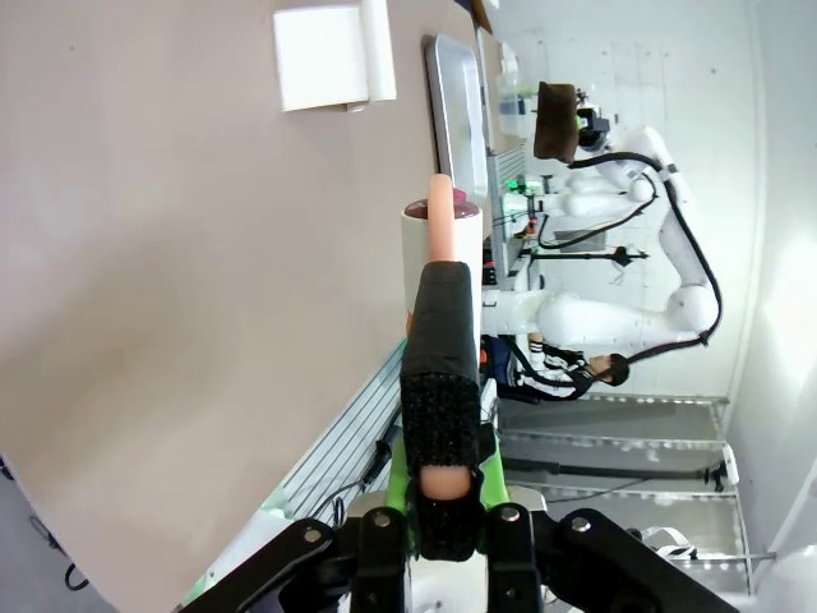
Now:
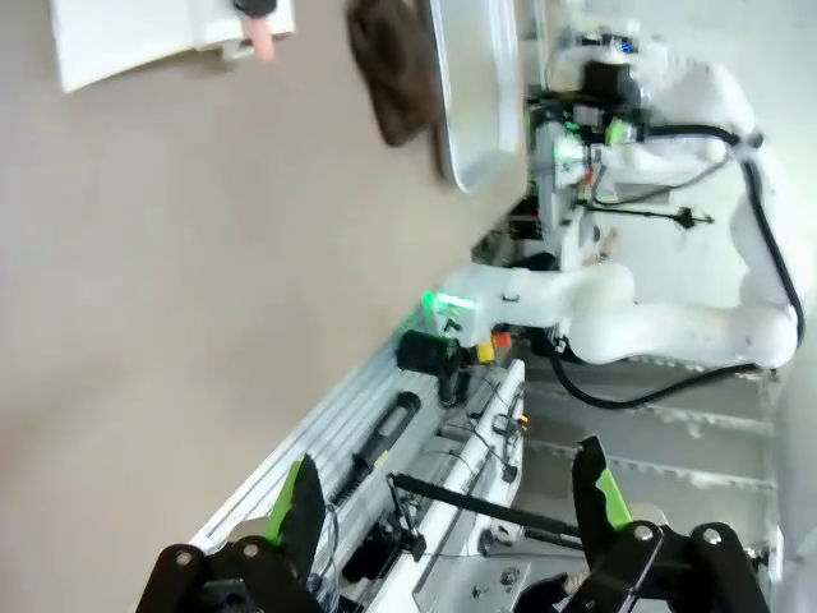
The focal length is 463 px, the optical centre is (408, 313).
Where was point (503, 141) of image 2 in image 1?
[476, 186]
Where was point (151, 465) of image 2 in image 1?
[304, 367]
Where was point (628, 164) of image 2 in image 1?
[567, 211]
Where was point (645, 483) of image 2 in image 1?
[610, 506]
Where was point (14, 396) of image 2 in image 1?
[242, 290]
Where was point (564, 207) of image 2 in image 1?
[513, 257]
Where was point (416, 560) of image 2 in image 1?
hidden
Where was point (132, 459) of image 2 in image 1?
[295, 358]
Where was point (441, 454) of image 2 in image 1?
hidden
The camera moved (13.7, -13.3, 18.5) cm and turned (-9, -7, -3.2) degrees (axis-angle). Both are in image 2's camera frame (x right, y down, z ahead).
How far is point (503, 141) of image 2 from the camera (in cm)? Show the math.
In image 1: (476, 186)
Lens distortion: too large to triangulate
Estimated depth ≈ 78.3 cm
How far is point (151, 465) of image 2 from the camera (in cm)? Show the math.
In image 1: (304, 367)
Lens distortion: too large to triangulate
Estimated depth ≈ 28.8 cm
